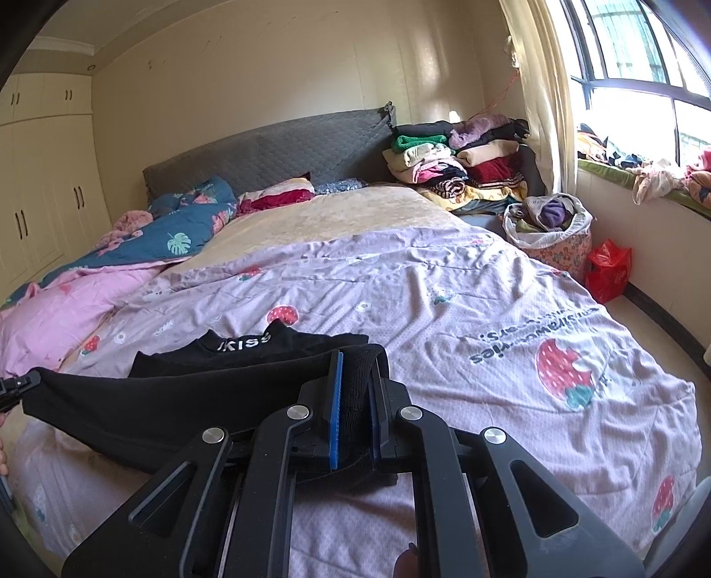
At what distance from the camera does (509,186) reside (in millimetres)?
1468

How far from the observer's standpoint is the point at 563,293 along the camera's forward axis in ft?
1.326

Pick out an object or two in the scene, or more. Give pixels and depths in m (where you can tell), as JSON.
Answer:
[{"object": "laundry basket", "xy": [550, 231], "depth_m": 1.123}, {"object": "garment", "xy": [249, 351], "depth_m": 0.383}, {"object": "red bag", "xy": [609, 266]}, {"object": "grey headboard", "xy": [275, 155], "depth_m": 1.829}, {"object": "quilt", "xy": [444, 311], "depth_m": 0.416}]

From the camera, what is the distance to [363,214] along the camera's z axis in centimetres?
110.3

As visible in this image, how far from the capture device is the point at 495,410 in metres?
0.241

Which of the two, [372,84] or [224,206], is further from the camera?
[372,84]

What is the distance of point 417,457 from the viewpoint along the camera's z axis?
6.4 cm

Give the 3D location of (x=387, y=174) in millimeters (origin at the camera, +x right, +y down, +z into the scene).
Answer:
(261, -882, 1927)

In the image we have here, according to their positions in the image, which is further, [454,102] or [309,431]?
[454,102]

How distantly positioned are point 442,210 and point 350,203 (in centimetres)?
52.6

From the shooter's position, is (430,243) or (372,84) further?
(372,84)

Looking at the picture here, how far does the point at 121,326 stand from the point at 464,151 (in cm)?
186.3

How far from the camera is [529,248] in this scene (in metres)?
1.160

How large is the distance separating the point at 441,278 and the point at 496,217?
1.255 metres

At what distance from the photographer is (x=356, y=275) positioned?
0.585 meters

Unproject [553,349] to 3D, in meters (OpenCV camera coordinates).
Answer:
(0.272, 0.079, 0.292)

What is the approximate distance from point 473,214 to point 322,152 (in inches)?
46.05

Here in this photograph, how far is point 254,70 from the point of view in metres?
1.622
